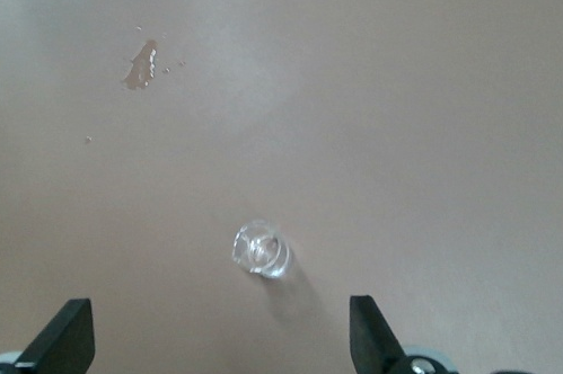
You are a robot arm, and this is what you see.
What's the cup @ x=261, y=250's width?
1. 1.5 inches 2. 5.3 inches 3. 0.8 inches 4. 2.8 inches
4. 2.8 inches
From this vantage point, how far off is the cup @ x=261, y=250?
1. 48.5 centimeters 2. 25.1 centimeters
1. 48.5 centimeters
